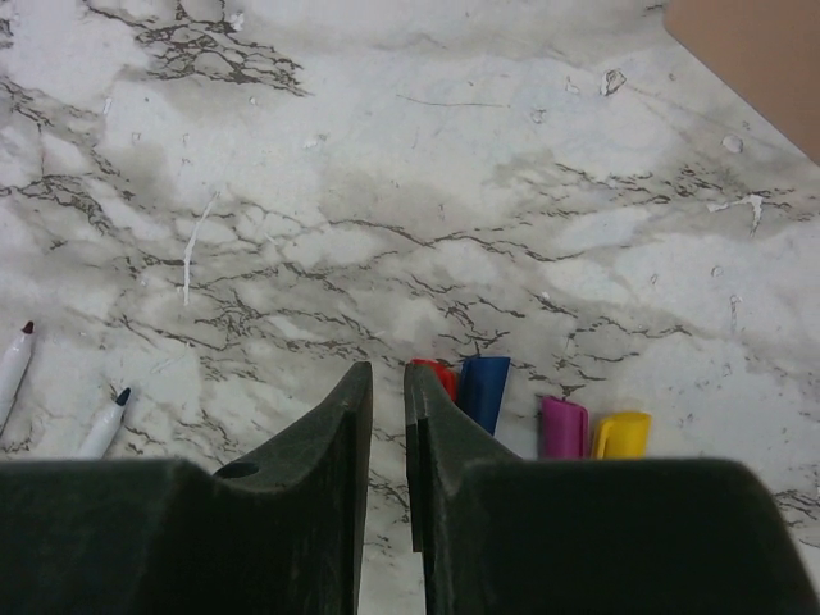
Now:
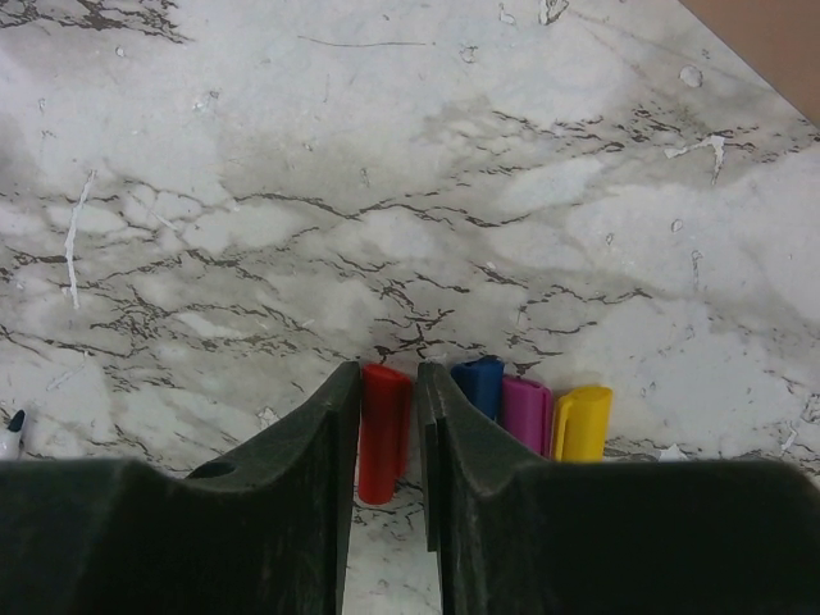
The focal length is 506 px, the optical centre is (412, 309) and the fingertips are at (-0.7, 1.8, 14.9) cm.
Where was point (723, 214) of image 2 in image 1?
[760, 264]
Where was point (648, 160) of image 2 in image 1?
[692, 213]
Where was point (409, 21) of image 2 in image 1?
[489, 87]
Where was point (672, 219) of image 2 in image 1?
[712, 266]
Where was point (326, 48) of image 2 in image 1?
[418, 105]
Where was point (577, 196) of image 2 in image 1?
[625, 240]
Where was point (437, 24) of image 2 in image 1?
[513, 91]
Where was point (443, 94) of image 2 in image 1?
[514, 147]
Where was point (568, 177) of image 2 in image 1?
[619, 223]
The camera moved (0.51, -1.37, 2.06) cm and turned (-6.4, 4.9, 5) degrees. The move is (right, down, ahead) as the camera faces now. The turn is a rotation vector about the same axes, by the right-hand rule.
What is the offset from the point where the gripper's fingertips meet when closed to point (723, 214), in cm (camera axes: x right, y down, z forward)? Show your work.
Same point in image 1: (760, 264)
Lens distortion: small
Corrected for the turn = (760, 264) rotated by (6.4, -4.9, -5) degrees = (698, 183)
Shift in y = 183 - 214 = -31 px
Pixels from centre = 183 - 309 = -126 px
Depth = (focal length * move down - pixels from centre * move ahead) / shift = (506 * (-1.37) - (-126) * 2.06) / (-31) = (-693.22 - (-259.56)) / (-31) = -433.66 / (-31) = 14.0 cm
Right of the camera = (x - centre x) * depth / focal length = (723 - 412) * 14.0 / 506 = 8.6 cm
Down from the camera = (y - centre y) * depth / focal length = (214 - 309) * 14.0 / 506 = -2.6 cm
From the fingertips = (right, down, depth) - fingertips = (8.6, -2.6, 14.0) - (-0.7, 1.8, 14.9) = (9.3, -4.4, -0.9) cm
Between the fingers? no
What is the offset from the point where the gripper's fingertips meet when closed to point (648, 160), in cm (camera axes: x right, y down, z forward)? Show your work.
Same point in image 1: (692, 213)
Lens distortion: small
Corrected for the turn = (692, 213) rotated by (6.4, -4.9, -5) degrees = (634, 136)
Shift in y = 136 - 160 = -24 px
Pixels from centre = 136 - 309 = -173 px
Depth = (focal length * move down - pixels from centre * move ahead) / shift = (506 * (-1.37) - (-173) * 2.06) / (-24) = (-693.22 - (-356.38)) / (-24) = -336.84 / (-24) = 14.0 cm
Right of the camera = (x - centre x) * depth / focal length = (648 - 412) * 14.0 / 506 = 6.5 cm
Down from the camera = (y - centre y) * depth / focal length = (160 - 309) * 14.0 / 506 = -4.1 cm
From the fingertips = (right, down, depth) - fingertips = (6.5, -4.1, 14.0) - (-0.7, 1.8, 14.9) = (7.2, -5.9, -0.9) cm
Between the fingers? no
